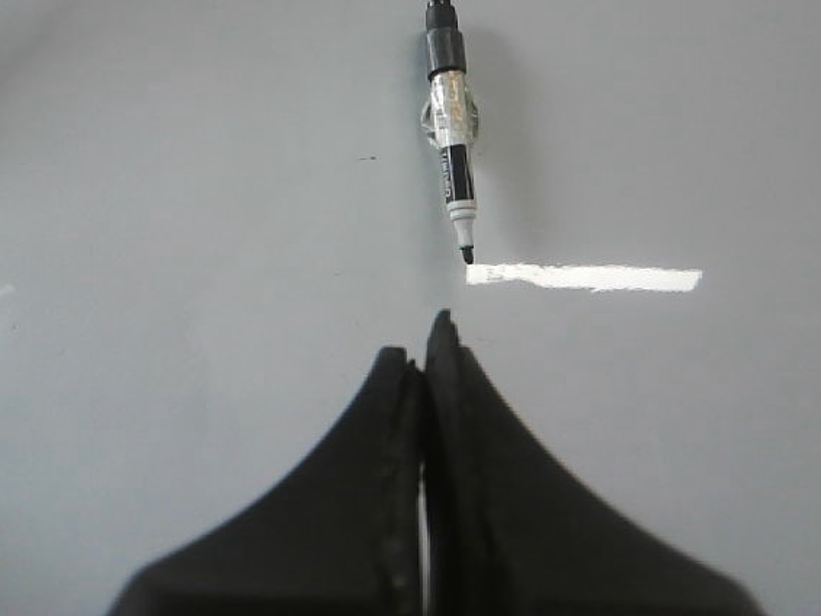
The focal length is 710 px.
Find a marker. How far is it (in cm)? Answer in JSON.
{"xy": [451, 115], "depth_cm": 34.2}
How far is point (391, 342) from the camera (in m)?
0.350
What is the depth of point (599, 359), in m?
0.351
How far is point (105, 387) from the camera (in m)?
0.344
